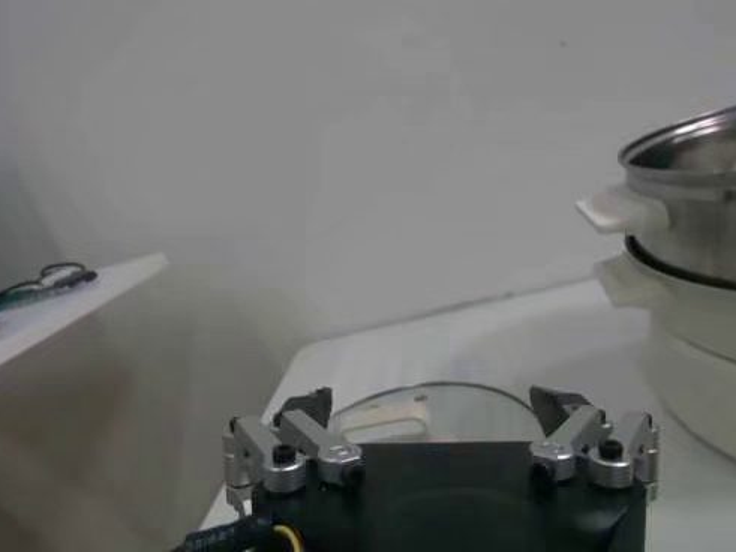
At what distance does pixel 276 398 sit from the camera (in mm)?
653

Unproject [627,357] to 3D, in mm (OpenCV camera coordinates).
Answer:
(272, 86, 498)

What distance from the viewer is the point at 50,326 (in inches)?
18.87

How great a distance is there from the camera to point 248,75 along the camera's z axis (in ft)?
2.272

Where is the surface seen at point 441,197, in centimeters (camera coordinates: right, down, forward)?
(10.5, -11.2, 70.2)

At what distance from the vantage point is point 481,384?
52.4 centimetres

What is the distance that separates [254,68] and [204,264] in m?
0.299

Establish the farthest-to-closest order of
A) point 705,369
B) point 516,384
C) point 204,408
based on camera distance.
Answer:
point 204,408 → point 516,384 → point 705,369

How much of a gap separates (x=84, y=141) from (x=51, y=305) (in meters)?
0.328

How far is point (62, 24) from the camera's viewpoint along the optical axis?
2.327ft

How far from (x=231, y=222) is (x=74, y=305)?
0.925 feet

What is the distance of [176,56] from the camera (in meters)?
0.700

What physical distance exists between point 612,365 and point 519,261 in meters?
0.249

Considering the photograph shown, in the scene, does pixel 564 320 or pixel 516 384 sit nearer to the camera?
pixel 516 384

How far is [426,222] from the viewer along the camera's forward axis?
0.716 meters

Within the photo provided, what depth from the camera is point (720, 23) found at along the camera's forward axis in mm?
580

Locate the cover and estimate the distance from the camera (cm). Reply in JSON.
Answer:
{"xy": [439, 407], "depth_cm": 50.9}

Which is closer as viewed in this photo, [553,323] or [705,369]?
[705,369]
